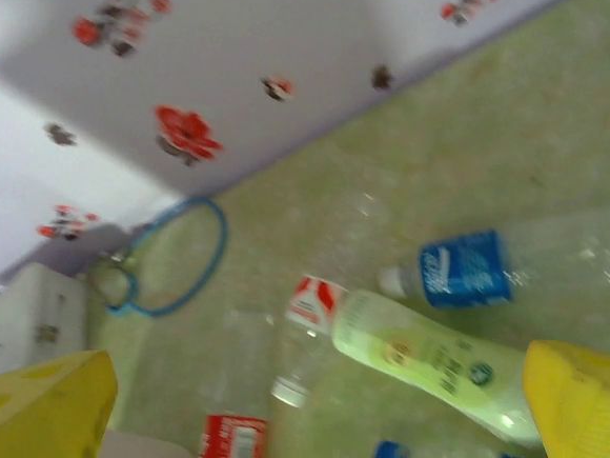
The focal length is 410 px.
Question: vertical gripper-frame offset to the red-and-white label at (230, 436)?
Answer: For the arm to point straight at the red-and-white label at (230, 436), its up/down shift in the gripper's own frame is 11.3 in down.

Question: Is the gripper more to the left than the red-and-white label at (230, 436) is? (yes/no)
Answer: No

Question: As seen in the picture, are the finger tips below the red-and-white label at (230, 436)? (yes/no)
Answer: No.

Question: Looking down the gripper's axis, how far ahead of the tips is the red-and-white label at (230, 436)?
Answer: The gripper's remaining advance to be level with the red-and-white label at (230, 436) is 7.5 in.

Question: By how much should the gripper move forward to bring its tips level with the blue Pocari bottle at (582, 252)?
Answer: Along where the gripper points, the separation between its tips and the blue Pocari bottle at (582, 252) is 9.4 in.

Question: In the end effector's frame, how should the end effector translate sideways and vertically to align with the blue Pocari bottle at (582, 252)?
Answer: Aligning the claw with the blue Pocari bottle at (582, 252) in gripper coordinates takes 9.4 in to the right and 4.5 in down.

